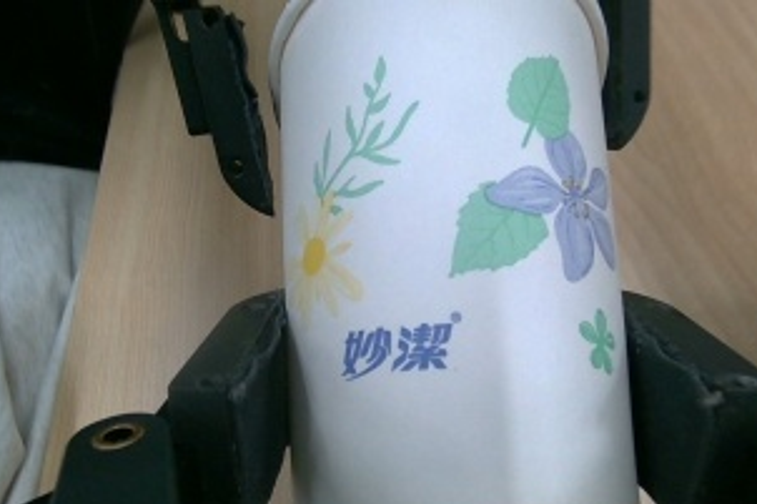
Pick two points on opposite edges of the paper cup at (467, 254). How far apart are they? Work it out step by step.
Actual span ≈ 4.8 cm
Endpoints: (286, 265), (612, 247)
Span in pixels = sqrt((612 - 286)^2 + (265 - 247)^2) = 326 px
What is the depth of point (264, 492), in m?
0.075
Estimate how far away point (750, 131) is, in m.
0.245
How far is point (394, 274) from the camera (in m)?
0.071
